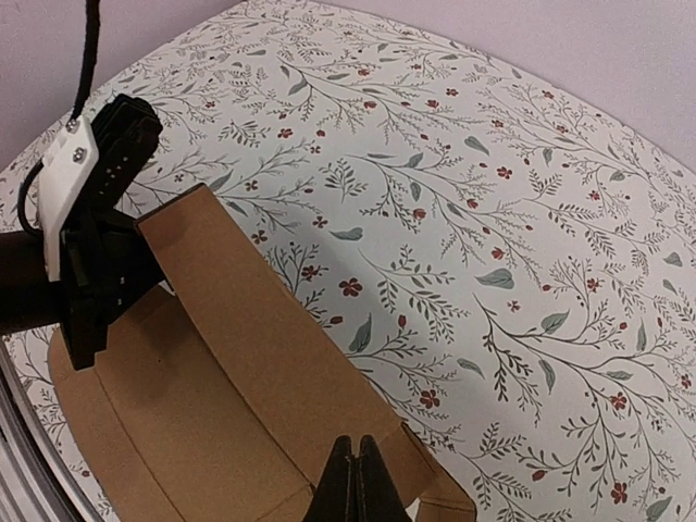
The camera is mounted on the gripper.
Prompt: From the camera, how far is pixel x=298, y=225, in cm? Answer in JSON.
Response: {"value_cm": 32.3}

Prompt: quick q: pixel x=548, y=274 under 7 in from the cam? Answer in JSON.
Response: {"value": false}

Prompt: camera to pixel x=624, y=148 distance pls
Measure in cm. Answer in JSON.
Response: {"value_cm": 37.6}

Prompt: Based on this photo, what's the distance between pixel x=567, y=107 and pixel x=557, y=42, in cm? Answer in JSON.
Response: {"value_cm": 9.4}

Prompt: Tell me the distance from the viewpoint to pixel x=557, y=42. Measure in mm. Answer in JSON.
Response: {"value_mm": 395}

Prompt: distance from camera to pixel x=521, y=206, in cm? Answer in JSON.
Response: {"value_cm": 32.9}

